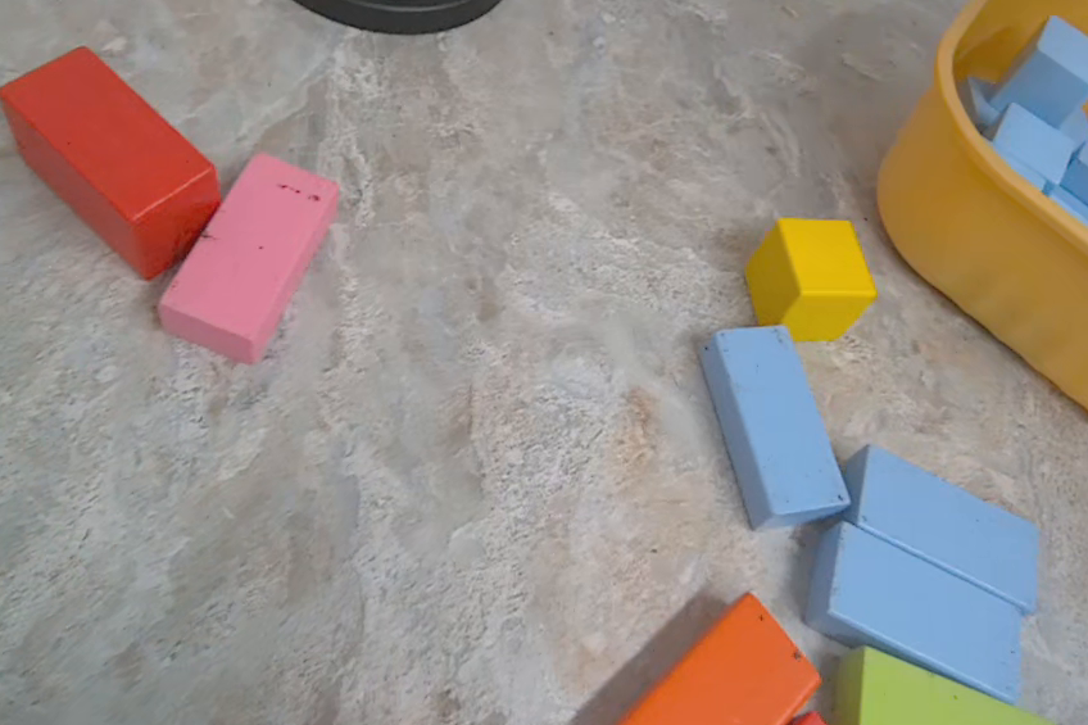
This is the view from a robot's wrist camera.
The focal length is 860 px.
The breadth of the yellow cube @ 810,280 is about 0.041 m.
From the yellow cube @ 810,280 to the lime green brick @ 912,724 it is 0.120 m.
